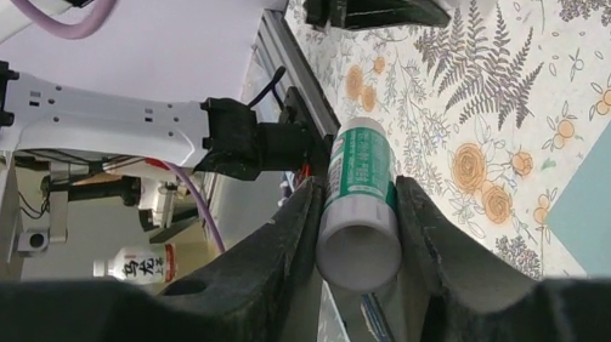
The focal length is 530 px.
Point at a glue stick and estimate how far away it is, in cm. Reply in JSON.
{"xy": [360, 245], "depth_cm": 11.5}
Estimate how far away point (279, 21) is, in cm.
84.7
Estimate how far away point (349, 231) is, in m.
0.11
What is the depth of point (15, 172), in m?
0.87
